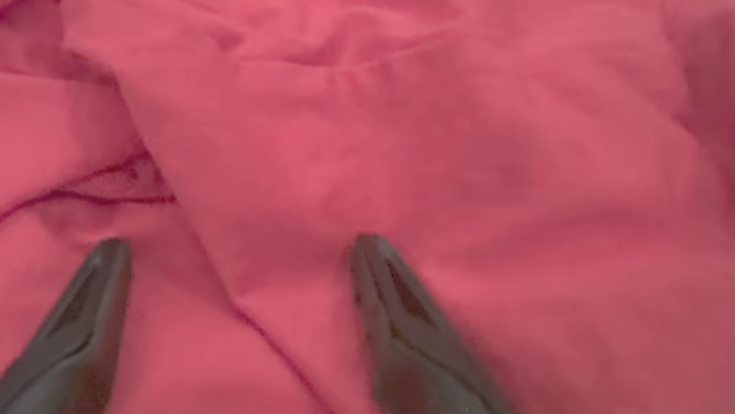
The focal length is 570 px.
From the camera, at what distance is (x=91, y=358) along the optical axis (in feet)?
0.239

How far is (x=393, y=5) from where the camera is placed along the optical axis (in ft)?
0.383

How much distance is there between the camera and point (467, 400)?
7.7 centimetres

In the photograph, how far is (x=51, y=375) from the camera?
6.8 centimetres

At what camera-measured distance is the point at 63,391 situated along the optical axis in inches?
2.66

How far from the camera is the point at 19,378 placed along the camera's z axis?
0.067 meters

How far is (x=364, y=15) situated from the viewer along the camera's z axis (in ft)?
0.376
